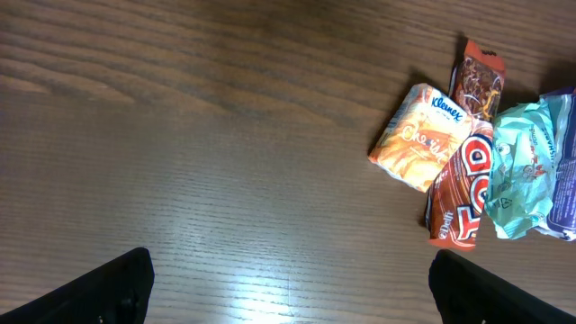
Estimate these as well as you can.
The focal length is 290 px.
**Question:** Is the red snack packet located at <456, 194> positioned to the left or right of the gripper in this frame? Return JSON.
**Answer:** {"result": "right"}

**Question:** Could you estimate how far the green packet located at <523, 172> is from the fingertips of the gripper? Measure in millimeters. Roughly is fine. Return JSON.
**Answer:** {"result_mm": 238}

**Question:** How much space is there between your fingertips and the orange snack packet located at <428, 127>? Measure in millimeters. Roughly is fine. Return JSON.
**Answer:** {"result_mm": 183}

**Question:** how far forward must the claw go to be level with the red snack packet located at <456, 194>
Measure in millimeters. Roughly is fine. Return JSON.
**Answer:** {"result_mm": 139}

